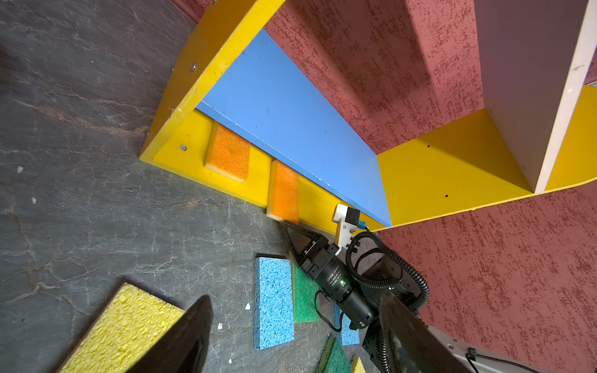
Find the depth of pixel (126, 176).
Estimated at 25.5 centimetres.
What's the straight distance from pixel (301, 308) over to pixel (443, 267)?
~58.4 centimetres
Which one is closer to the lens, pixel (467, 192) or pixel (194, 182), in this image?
Pretty sure it's pixel (194, 182).
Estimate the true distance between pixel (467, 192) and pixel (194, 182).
Roughly 52.7 centimetres.
